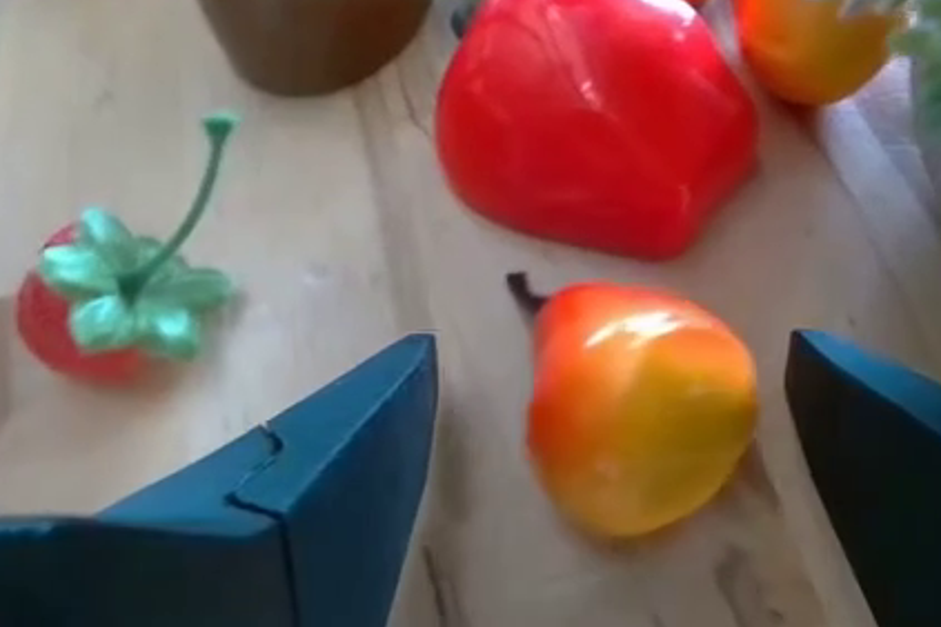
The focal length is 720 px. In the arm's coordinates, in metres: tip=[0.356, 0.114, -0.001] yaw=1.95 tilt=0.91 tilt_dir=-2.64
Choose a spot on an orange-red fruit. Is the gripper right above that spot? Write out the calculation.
Orange-red fruit: at (641, 405)
Spot straight below the gripper: (626, 354)
Offset right in the image ≈ 0.003 m
Offset up in the image ≈ -0.014 m
Image right, in the arm's axes = (cos(yaw), sin(yaw)) = (cos(1.95), sin(1.95)) = (-0.370, 0.929)
Image up, in the arm's axes = (-sin(yaw), cos(yaw)) = (-0.929, -0.370)
Move = offset right × image right + offset up × image up = 0.003 × (-0.370, 0.929) + (-0.014) × (-0.929, -0.370) = (0.012, 0.008) m
New position = tip + move = (0.356, 0.114) + (0.012, 0.008) = (0.368, 0.122) m
Length of the move = √(0.012² + 0.008²) = 0.014 m
Lined up (within 0.02 m)? 0.014 < 0.02, so yes
